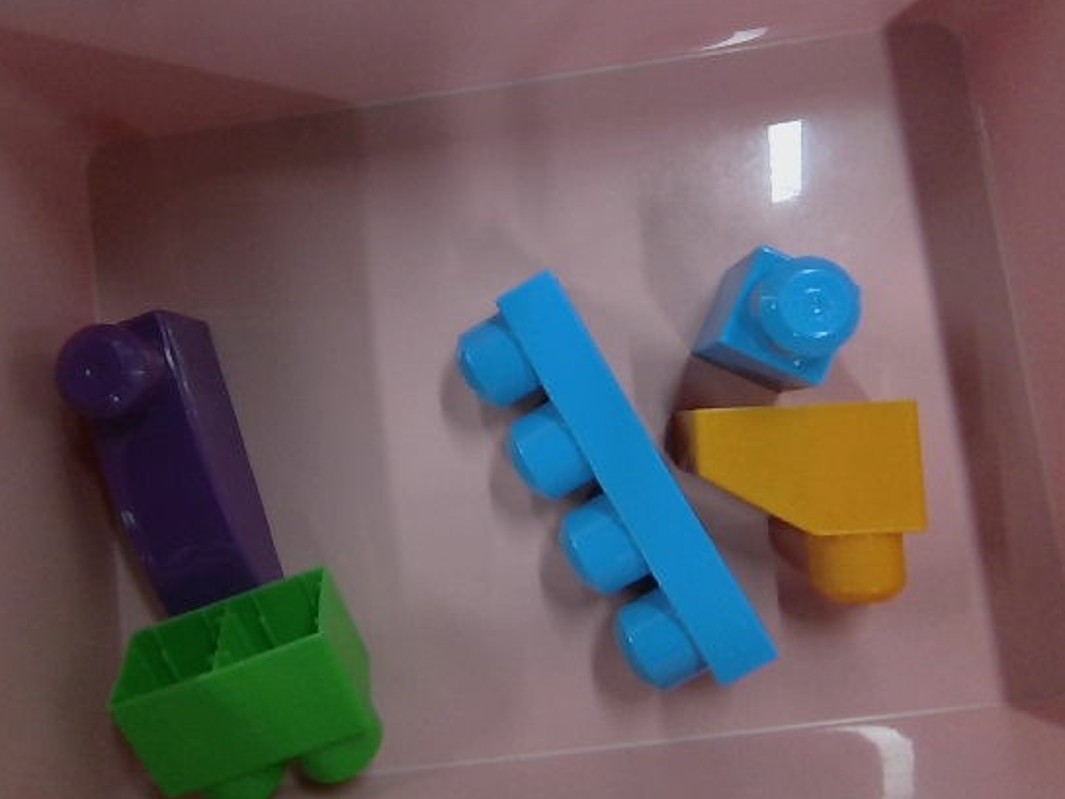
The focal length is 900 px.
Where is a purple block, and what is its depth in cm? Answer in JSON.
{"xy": [143, 376], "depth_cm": 25.2}
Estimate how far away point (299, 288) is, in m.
0.307
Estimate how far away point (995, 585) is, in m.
0.282
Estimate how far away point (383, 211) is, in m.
0.308
